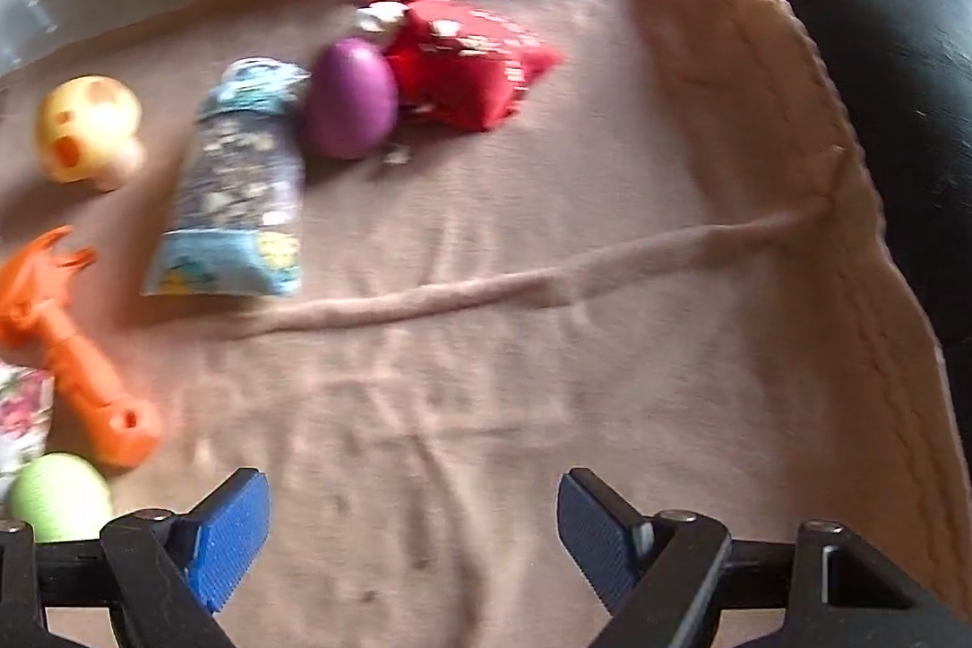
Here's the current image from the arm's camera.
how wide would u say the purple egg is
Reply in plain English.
A gripper closing on the purple egg needs an opening of about 4.1 cm.
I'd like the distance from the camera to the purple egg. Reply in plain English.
The camera is separated from the purple egg by 28.1 cm.
